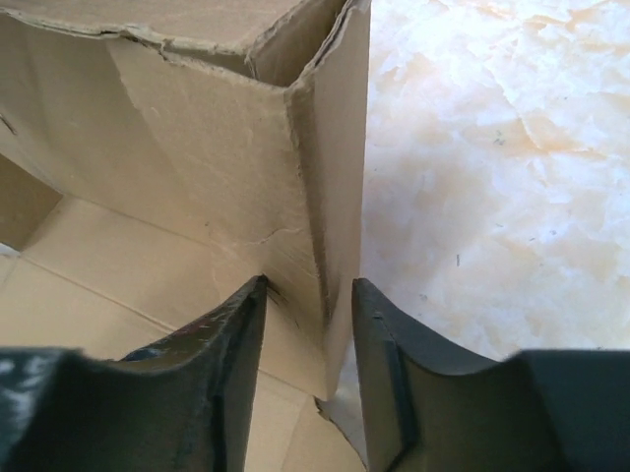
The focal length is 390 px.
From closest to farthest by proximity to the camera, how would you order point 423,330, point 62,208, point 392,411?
point 392,411 < point 423,330 < point 62,208

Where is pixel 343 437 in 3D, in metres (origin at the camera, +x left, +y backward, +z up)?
(-0.016, -0.217, -0.112)

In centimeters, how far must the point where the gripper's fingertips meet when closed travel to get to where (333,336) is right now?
2.7

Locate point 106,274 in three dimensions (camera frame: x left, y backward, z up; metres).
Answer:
(0.146, -0.269, -0.025)

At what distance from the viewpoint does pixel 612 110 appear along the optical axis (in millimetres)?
234

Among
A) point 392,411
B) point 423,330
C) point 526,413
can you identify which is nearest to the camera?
point 526,413

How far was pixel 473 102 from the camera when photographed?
0.844ft

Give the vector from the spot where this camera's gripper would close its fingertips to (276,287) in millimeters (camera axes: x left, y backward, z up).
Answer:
(11, 7, 2)

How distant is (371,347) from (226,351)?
0.04 metres

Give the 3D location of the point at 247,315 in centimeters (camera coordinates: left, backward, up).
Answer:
(1.9, -10.9, -2.1)

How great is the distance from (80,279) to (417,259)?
233mm

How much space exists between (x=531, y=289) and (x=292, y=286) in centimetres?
15.5

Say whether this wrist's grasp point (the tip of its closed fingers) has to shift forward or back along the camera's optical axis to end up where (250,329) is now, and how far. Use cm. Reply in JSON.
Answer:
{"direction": "back", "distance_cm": 3.7}

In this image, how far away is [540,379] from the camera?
33 mm

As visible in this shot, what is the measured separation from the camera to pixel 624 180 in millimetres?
221

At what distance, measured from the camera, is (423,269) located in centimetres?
23.4

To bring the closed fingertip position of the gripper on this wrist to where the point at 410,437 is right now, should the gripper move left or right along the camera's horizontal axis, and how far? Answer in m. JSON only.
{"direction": "right", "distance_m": 0.020}

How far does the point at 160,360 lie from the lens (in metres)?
0.07

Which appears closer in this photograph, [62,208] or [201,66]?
[201,66]

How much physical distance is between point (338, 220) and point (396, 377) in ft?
0.19

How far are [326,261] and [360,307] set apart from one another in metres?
0.02

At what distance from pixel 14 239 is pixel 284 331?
239mm

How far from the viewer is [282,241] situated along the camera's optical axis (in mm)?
116

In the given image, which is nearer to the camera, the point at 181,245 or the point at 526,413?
the point at 526,413

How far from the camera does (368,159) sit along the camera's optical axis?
26.3cm

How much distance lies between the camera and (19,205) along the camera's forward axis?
27.0 centimetres

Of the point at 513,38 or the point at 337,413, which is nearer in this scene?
the point at 337,413
